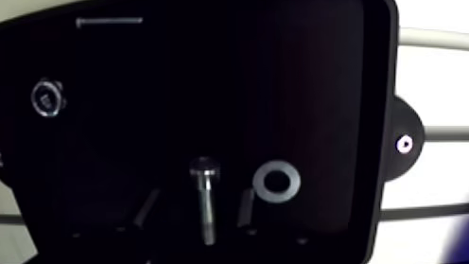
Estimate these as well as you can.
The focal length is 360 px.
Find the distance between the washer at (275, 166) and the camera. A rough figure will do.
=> Around 175 millimeters.
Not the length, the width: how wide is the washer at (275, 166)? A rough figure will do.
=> Looks like 23 millimeters.
